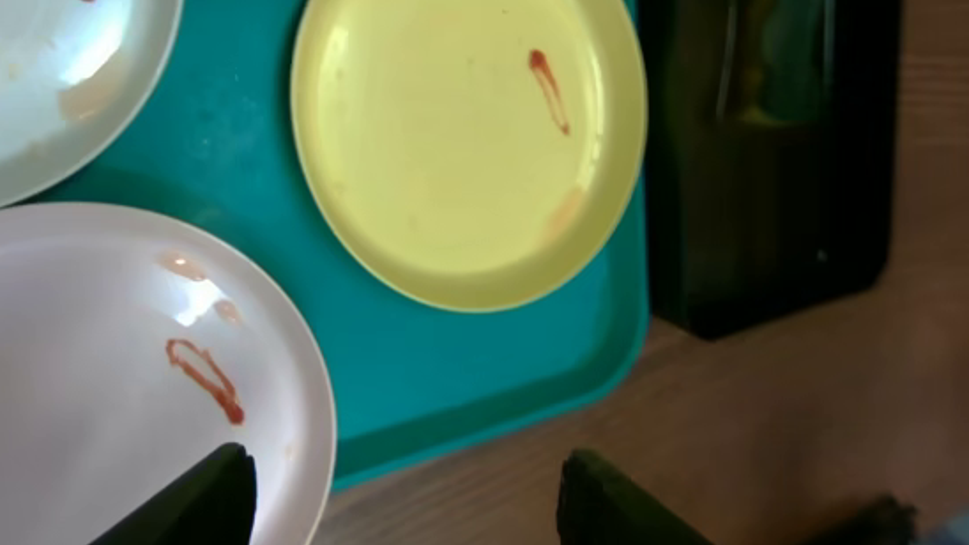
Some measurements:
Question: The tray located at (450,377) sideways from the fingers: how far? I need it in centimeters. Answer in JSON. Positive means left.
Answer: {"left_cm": -2}

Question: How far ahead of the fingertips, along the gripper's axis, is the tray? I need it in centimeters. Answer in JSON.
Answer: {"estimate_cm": 17}

